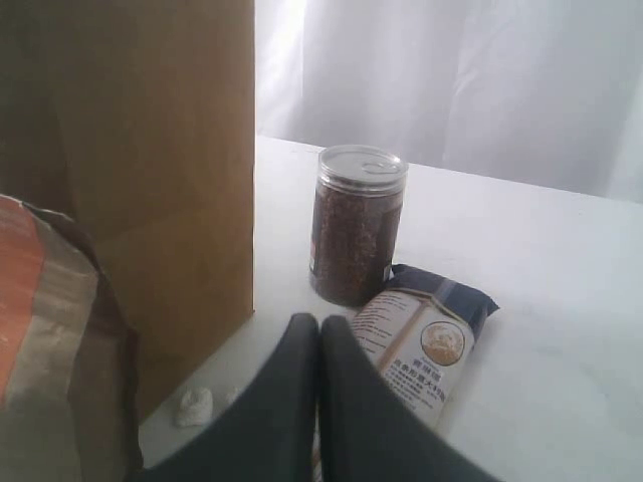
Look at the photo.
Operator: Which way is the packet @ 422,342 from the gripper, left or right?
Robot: Pretty sure it's right.
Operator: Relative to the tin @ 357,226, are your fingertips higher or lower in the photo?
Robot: The fingertips are lower in the photo.
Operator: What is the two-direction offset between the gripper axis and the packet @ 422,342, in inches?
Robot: Move the gripper 2.9 in to the right and 5.2 in down.
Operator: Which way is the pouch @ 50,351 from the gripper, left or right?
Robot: Pretty sure it's left.
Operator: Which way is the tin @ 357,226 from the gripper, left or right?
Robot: Pretty sure it's right.
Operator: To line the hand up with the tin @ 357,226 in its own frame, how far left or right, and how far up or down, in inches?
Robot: In the gripper's own frame, pointing the fingers straight at the tin @ 357,226 calls for a shift of 1.3 in to the right and 2.8 in down.
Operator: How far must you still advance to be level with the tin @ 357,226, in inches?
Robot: Approx. 10.5 in.
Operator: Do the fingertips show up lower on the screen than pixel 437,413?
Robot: No.
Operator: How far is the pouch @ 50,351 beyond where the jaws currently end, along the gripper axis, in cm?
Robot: 6.6 cm ahead.
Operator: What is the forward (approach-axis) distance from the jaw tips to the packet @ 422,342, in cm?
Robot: Still 19.6 cm.
